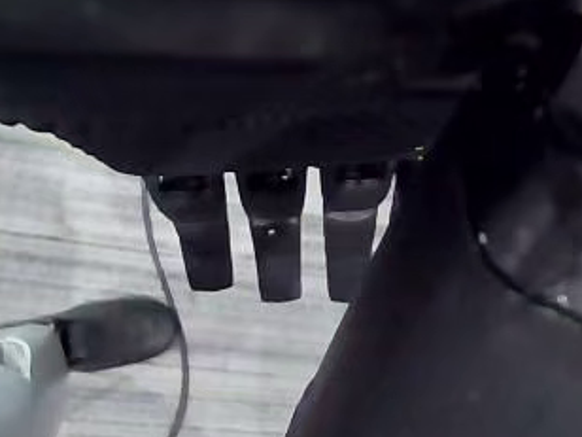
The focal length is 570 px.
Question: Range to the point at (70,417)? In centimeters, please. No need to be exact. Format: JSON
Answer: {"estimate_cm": 60}

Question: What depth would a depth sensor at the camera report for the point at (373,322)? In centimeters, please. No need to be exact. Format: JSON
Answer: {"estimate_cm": 7}

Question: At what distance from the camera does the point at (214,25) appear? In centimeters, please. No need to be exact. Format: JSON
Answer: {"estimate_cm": 6}

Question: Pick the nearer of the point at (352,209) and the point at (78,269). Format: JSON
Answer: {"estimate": "point at (352,209)"}

